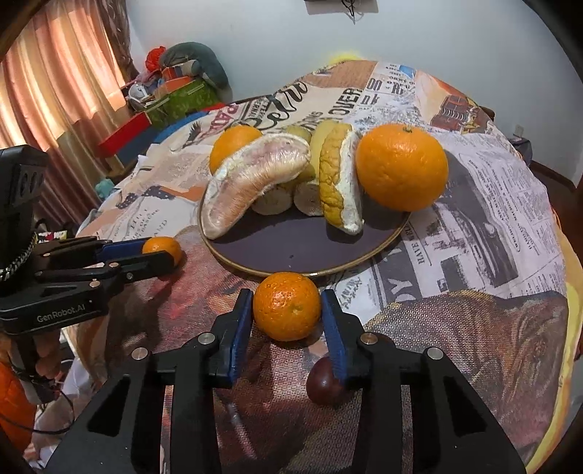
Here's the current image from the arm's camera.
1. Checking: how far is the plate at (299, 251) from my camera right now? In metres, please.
Roughly 0.163 m
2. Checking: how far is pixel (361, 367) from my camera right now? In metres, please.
Roughly 0.066 m
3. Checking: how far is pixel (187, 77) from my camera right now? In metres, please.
Roughly 1.192 m
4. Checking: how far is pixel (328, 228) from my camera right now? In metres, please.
Roughly 0.171 m
